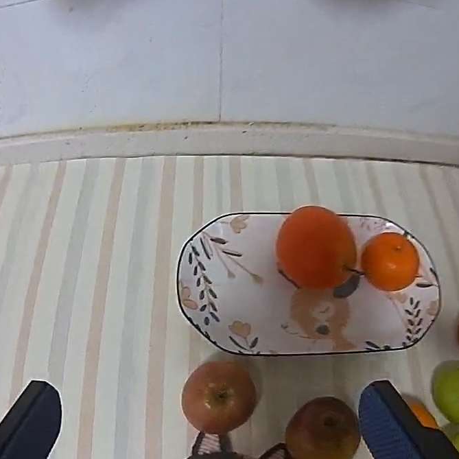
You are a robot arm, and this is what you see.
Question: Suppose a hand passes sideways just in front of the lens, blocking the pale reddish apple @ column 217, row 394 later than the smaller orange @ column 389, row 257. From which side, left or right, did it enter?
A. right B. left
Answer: A

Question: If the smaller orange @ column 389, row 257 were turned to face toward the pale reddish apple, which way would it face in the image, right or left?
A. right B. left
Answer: B

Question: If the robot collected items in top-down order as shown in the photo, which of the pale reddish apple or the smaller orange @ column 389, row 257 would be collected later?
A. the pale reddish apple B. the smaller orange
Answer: A

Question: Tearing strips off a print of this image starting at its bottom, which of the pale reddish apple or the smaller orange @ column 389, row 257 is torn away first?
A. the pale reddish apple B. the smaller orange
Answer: A

